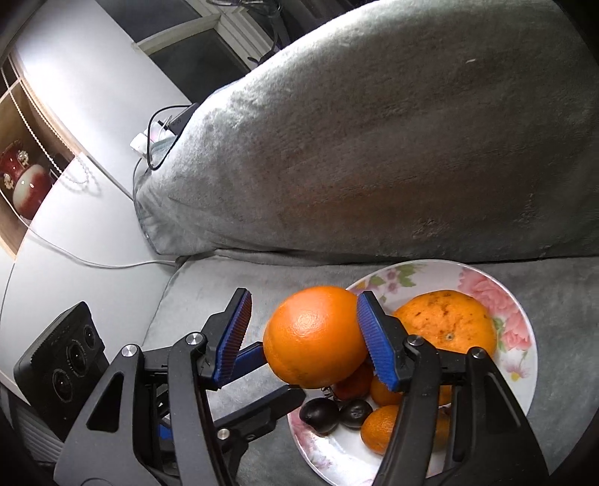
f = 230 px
Taking the point at x=294, y=331 as the reference, the point at x=394, y=297 is farther away by 5 cm.
The 3D distance between the point at x=392, y=71 and the point at x=385, y=376 comes to 12 cm.
Along the camera's viewing axis, the point at x=392, y=71 is 8 cm out.
Measured point to point, the point at x=375, y=94 and the point at x=394, y=297 are 14 cm apart.
By my estimate, the point at x=375, y=94 is 9 cm from the camera.
The distance between the camera and the point at x=385, y=376 comes out to 7 cm.
The vector from the point at x=294, y=331 to the point at x=143, y=249 has a length of 50 cm.
The range from the camera to the point at x=122, y=331 is 39 cm.
